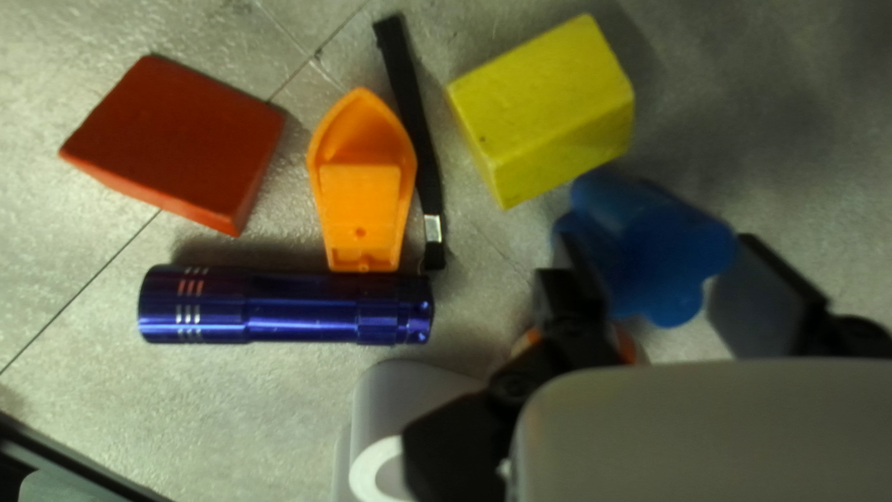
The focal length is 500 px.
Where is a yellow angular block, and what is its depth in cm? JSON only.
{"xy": [549, 107], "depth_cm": 12.2}
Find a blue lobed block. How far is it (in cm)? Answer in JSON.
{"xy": [651, 246], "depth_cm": 13.7}
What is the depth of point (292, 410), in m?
0.20
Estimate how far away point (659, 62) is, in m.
0.16
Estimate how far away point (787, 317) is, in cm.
12.4
